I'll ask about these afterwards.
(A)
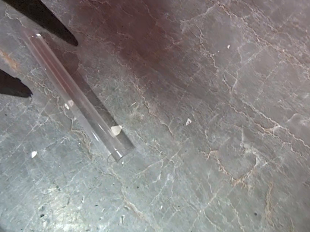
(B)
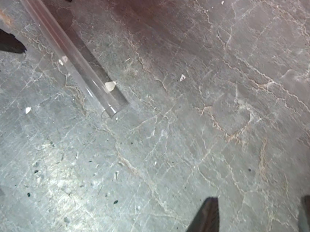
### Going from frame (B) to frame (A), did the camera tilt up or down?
up

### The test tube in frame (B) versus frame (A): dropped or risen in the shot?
risen

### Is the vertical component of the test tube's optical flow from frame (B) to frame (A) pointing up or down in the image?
down

